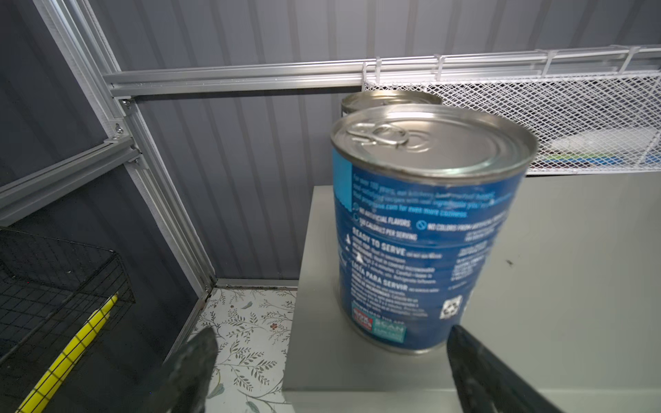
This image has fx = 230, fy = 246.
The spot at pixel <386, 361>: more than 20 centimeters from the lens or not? No
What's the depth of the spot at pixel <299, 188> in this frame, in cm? Around 48.9 centimeters.
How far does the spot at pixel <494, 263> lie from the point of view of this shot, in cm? It's 18.6 centimeters away.
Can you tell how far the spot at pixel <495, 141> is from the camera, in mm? Roughly 95 millimeters from the viewpoint.
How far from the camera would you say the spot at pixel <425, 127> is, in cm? About 11.6 centimeters.
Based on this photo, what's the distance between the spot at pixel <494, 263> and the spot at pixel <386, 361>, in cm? I get 11.9 centimeters.
